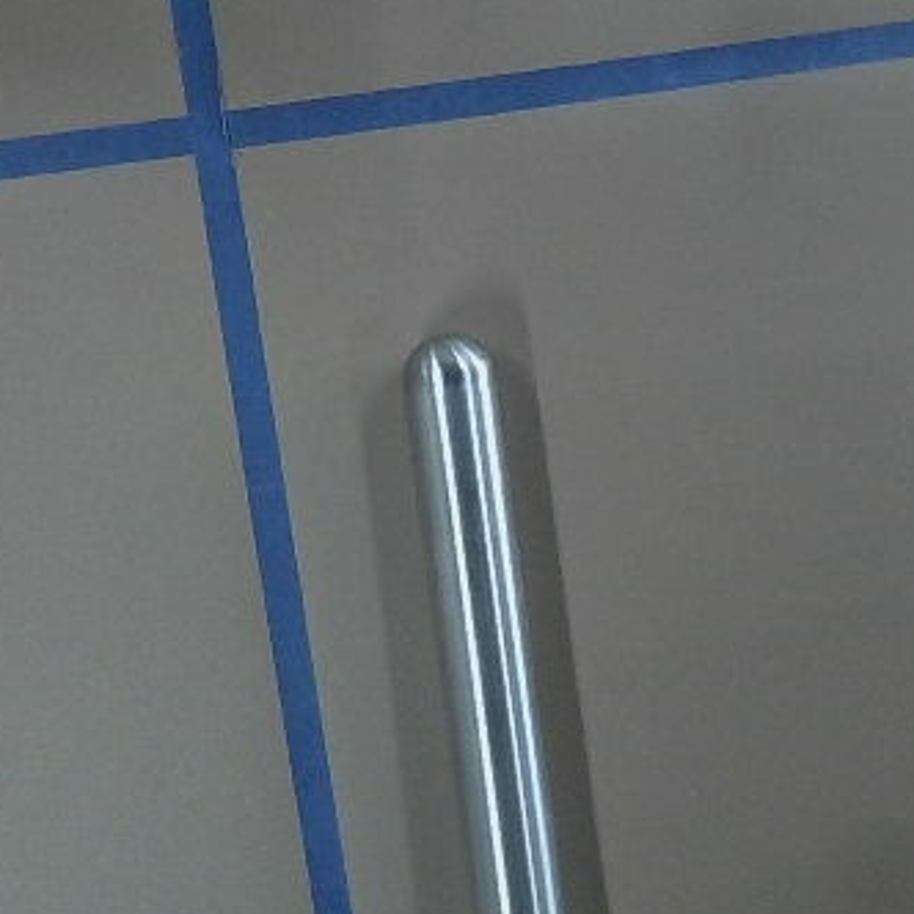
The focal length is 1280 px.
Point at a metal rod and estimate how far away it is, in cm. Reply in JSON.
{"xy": [455, 430], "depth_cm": 32.8}
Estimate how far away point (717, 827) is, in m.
0.350
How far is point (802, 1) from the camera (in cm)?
33.8
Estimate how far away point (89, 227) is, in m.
0.324
